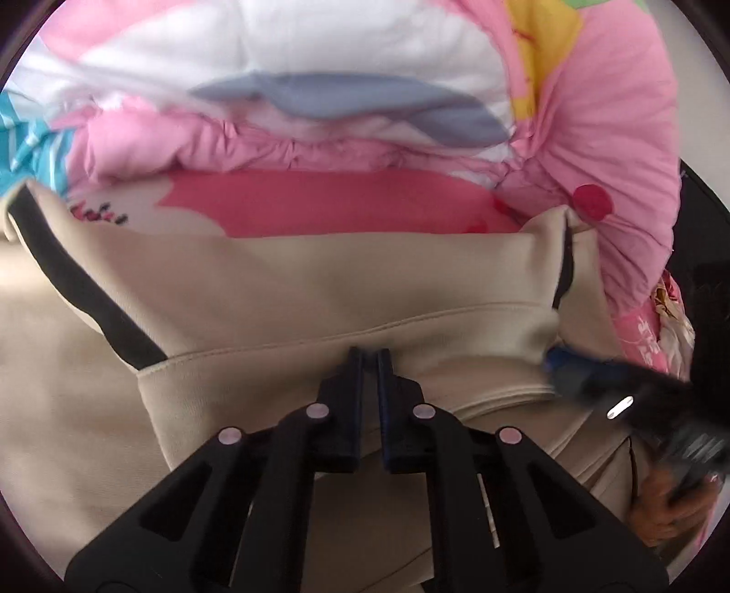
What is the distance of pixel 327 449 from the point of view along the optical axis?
0.065 meters

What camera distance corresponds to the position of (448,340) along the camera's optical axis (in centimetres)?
11.8

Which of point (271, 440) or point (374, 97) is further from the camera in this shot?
point (374, 97)

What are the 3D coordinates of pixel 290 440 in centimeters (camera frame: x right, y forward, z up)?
(-1.9, 6.1, -3.3)

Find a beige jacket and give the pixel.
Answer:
(320,283)

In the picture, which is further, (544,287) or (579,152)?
(579,152)

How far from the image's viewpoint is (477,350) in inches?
4.86

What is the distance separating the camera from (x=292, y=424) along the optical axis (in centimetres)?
6.6

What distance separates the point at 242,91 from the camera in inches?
5.47

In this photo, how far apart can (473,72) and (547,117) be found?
0.446ft

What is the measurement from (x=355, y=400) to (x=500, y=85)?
251 millimetres

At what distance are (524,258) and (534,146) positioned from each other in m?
0.236

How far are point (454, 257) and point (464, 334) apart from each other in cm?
3.7

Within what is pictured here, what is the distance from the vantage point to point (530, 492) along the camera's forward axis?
44 millimetres

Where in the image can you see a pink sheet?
[320, 205]

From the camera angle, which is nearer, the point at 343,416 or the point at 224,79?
the point at 343,416

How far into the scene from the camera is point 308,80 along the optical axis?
0.453 ft

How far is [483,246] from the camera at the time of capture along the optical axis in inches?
5.24

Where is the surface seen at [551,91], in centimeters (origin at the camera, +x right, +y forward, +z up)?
(18.2, 17.6, 20.9)
